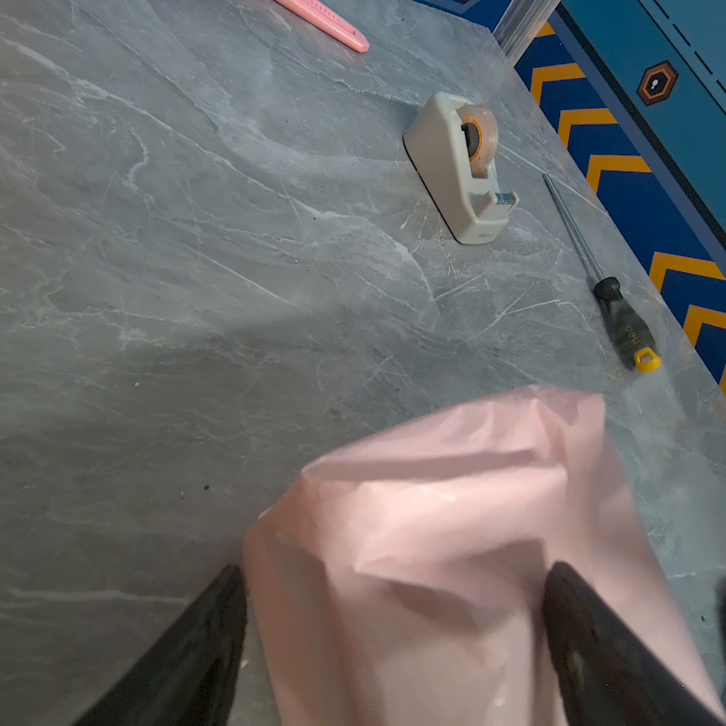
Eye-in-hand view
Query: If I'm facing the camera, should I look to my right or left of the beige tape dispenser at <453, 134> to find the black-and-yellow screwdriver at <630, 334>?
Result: left
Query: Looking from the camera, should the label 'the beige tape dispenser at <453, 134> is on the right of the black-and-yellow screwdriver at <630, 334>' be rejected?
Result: yes
